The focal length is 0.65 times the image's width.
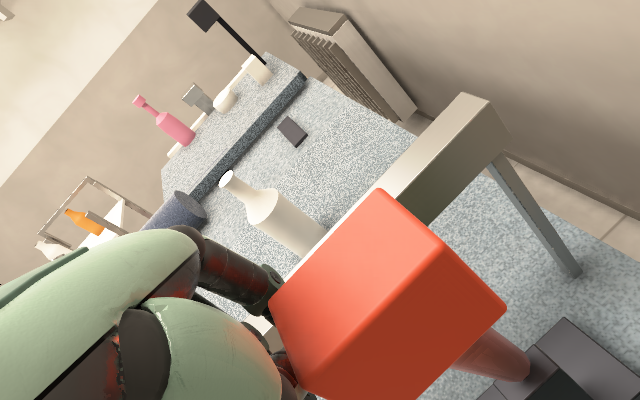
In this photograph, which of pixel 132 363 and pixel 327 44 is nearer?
pixel 132 363

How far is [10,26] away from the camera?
98.87 inches

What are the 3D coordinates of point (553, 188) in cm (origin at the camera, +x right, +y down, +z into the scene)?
(83.9, -4.1, 151.2)

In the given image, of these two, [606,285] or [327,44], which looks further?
[327,44]

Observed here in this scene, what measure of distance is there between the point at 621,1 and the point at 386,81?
134.7 centimetres

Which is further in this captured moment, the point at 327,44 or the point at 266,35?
the point at 266,35

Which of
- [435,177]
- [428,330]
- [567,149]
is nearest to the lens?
[428,330]

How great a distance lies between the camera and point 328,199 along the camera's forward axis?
920mm

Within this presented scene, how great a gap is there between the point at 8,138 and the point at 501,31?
9.956 feet

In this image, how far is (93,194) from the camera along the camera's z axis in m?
3.100

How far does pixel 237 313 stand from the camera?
0.910 m

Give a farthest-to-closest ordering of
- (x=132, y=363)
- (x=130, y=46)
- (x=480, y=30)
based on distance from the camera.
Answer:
(x=130, y=46), (x=480, y=30), (x=132, y=363)

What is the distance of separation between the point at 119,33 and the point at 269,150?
2.073 metres

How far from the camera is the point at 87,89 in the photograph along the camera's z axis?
2793 millimetres

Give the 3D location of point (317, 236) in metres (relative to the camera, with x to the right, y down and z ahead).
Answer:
(-0.005, 0.071, 0.817)

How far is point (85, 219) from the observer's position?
1.943m

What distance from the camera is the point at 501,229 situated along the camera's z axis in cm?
59.8

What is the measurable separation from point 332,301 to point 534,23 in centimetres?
97.6

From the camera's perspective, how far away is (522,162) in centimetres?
163.4

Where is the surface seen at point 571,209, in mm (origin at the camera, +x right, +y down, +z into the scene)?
(852, 32, 1425)

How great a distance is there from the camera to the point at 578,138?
114.0 centimetres

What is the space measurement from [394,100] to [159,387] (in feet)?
6.807

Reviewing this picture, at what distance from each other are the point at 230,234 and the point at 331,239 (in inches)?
40.97
